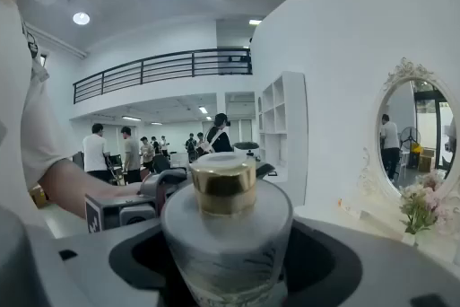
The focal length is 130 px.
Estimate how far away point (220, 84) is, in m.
3.175
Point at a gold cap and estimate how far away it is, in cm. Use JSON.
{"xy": [225, 176], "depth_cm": 6.9}
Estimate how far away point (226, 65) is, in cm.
330.6
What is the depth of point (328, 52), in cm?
77.0
